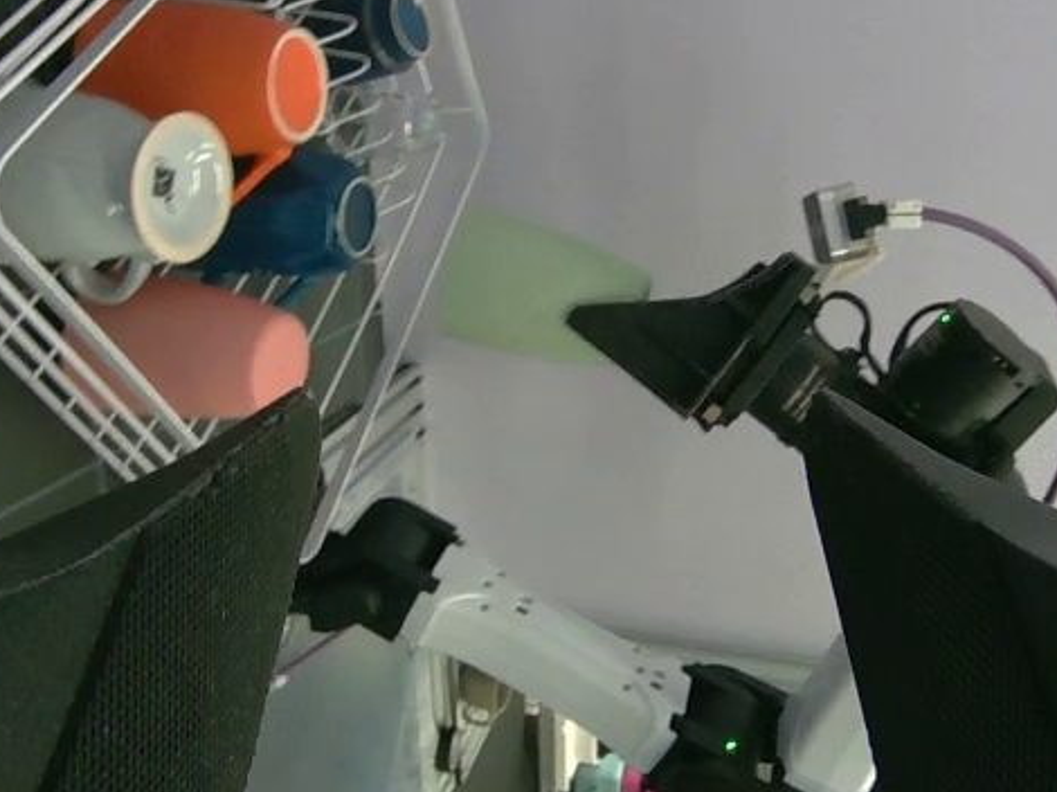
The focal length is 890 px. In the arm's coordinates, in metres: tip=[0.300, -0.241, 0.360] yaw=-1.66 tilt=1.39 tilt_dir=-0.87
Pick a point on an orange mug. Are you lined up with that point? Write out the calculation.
Orange mug: at (230, 64)
Going straight down, the gripper lands: left of the image
Gap right in the image ≈ 0.237 m
Gap up in the image ≈ 0.100 m
Image right, in the arm's axes = (cos(yaw), sin(yaw)) = (cos(-1.66), sin(-1.66)) = (-0.089, -0.996)
Image up, in the arm's axes = (-sin(yaw), cos(yaw)) = (0.996, -0.089)
Move = gap right * image right + gap up * image up = 0.237 * (-0.089, -0.996) + 0.100 * (0.996, -0.089) = (0.079, -0.245) m
Target = tip + move = (0.300, -0.241) + (0.079, -0.245) = (0.379, -0.486) m
Distance to move = sqrt(0.079^2 + (-0.245)^2) = 0.257 m
Lined up (within 0.02 m)? 0.257 >= 0.02, so no
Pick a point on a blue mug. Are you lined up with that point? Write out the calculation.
Blue mug: at (304, 226)
Going straight down, the gripper lands: left of the image
Gap right in the image ≈ 0.293 m
Gap up in the image ≈ 0.021 m
Image right, in the arm's axes = (cos(yaw), sin(yaw)) = (cos(-1.66), sin(-1.66)) = (-0.089, -0.996)
Image up, in the arm's axes = (-sin(yaw), cos(yaw)) = (0.996, -0.089)
Move = gap right * image right + gap up * image up = 0.293 * (-0.089, -0.996) + 0.021 * (0.996, -0.089) = (-0.005, -0.294) m
Target = tip + move = (0.300, -0.241) + (-0.005, -0.294) = (0.295, -0.535) m
Distance to move = sqrt((-0.005)^2 + (-0.294)^2) = 0.294 m
Lined up (within 0.02 m)? 0.294 >= 0.02, so no
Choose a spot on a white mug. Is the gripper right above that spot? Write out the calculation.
White mug: at (106, 185)
Going straight down, the gripper lands: left of the image
Gap right in the image ≈ 0.160 m
Gap up in the image ≈ 0.040 m
Image right, in the arm's axes = (cos(yaw), sin(yaw)) = (cos(-1.66), sin(-1.66)) = (-0.089, -0.996)
Image up, in the arm's axes = (-sin(yaw), cos(yaw)) = (0.996, -0.089)
Move = gap right * image right + gap up * image up = 0.160 * (-0.089, -0.996) + 0.040 * (0.996, -0.089) = (0.026, -0.163) m
Target = tip + move = (0.300, -0.241) + (0.026, -0.163) = (0.326, -0.404) m
Distance to move = sqrt(0.026^2 + (-0.163)^2) = 0.165 m
Lined up (within 0.02 m)? 0.165 >= 0.02, so no
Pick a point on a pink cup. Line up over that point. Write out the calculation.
Pink cup: at (221, 354)
Going straight down, the gripper lands: left of the image
Gap right in the image ≈ 0.235 m
Gap up in the image ≈ -0.041 m
Image right, in the arm's axes = (cos(yaw), sin(yaw)) = (cos(-1.66), sin(-1.66)) = (-0.089, -0.996)
Image up, in the arm's axes = (-sin(yaw), cos(yaw)) = (0.996, -0.089)
Move = gap right * image right + gap up * image up = 0.235 * (-0.089, -0.996) + (-0.041) * (0.996, -0.089) = (-0.062, -0.230) m
Target = tip + move = (0.300, -0.241) + (-0.062, -0.230) = (0.238, -0.471) m
Distance to move = sqrt((-0.062)^2 + (-0.230)^2) = 0.238 m
Already lined up (within 0.02 m)? 0.238 >= 0.02, so no
